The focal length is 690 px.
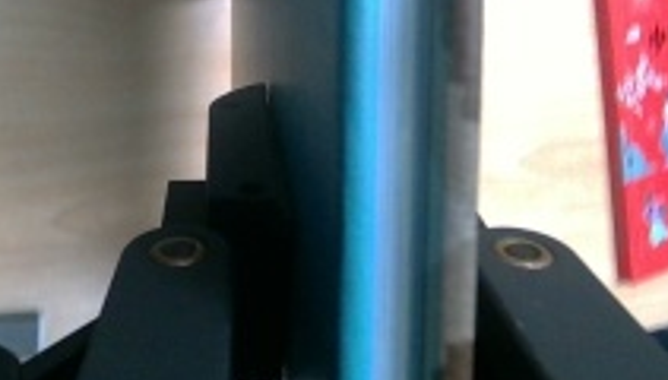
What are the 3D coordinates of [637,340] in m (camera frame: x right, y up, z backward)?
(0.026, -0.013, -0.066)

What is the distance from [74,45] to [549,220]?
306 millimetres

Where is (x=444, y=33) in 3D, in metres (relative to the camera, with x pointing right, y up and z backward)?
(0.008, 0.012, -0.055)

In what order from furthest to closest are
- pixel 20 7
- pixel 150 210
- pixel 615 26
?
pixel 615 26
pixel 150 210
pixel 20 7

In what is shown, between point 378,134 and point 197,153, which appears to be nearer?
point 378,134

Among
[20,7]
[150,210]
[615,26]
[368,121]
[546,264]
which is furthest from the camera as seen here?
[615,26]

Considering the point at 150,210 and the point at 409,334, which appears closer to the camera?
the point at 409,334

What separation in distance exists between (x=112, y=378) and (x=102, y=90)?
0.27 metres

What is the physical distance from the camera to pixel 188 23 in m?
0.32

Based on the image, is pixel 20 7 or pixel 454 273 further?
pixel 20 7

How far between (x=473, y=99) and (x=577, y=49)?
0.42 m

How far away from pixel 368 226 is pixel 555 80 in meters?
0.41

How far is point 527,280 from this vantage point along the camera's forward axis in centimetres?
7.5

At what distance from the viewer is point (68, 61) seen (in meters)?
0.29

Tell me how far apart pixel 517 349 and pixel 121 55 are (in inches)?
10.87

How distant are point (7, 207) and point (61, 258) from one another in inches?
1.34

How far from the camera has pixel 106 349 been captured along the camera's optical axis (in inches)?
2.34

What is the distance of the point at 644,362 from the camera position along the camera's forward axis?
0.207 feet

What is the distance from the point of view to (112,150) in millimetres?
310

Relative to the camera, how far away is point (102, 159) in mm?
308

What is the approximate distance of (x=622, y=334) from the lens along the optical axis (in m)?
0.07

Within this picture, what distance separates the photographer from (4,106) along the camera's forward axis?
0.28 m

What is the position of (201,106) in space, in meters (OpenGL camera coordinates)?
(-0.065, 0.041, -0.328)
